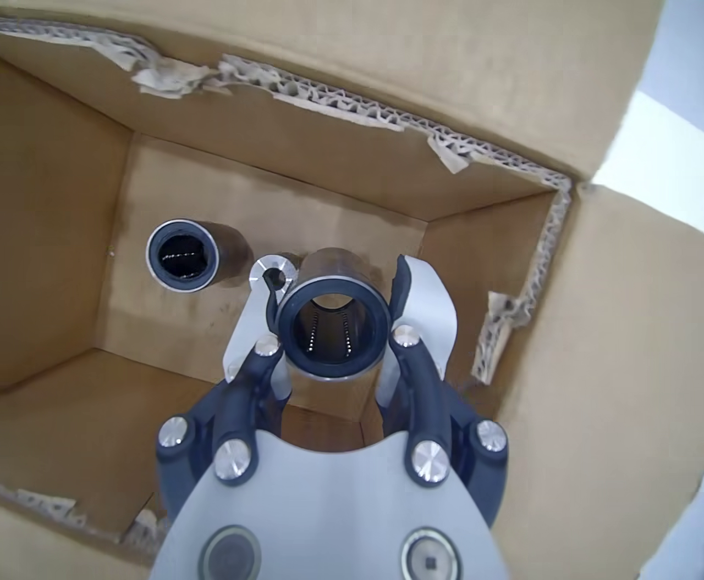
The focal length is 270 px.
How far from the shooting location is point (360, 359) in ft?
0.355

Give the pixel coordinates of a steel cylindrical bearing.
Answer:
(330,292)

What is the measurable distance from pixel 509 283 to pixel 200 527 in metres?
0.132

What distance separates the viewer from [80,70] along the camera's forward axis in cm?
11.3

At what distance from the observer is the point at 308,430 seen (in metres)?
0.239

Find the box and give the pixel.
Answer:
[330, 181]

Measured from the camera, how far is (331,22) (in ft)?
0.259

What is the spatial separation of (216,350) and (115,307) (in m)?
0.105

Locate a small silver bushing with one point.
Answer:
(273,271)

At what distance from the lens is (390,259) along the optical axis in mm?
249

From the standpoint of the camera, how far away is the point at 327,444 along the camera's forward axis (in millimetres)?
229

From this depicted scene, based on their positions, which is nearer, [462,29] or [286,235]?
[462,29]

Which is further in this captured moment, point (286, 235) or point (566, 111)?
point (286, 235)

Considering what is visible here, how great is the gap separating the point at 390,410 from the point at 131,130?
0.305m

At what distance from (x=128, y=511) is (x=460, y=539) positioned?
17.8 cm

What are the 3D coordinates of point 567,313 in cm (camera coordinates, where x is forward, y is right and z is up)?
(10.2, 9.2, -1.3)

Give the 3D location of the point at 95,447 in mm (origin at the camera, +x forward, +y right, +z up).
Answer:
(157, -159, -108)

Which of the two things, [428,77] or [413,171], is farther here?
[413,171]

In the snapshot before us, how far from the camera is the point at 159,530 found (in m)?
0.126

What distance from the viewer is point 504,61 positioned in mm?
80
